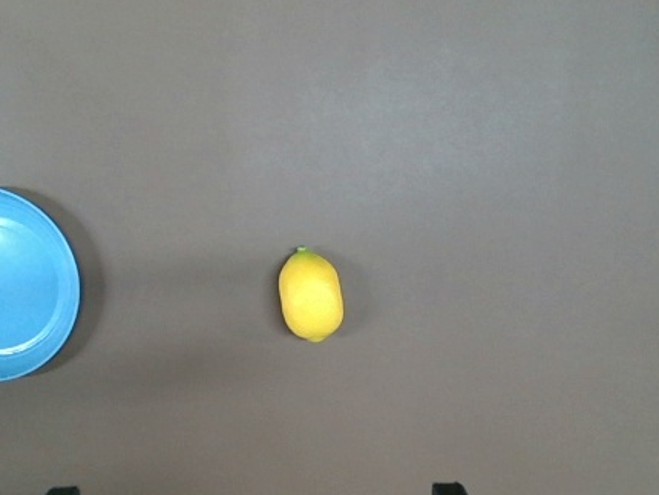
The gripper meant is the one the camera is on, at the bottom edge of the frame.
(1) Find the offset of the lemon from the fingertip point, expressed in the gripper frame. Roughly is fine.
Solution: I'd say 3cm right, 1cm up and 39cm forward.
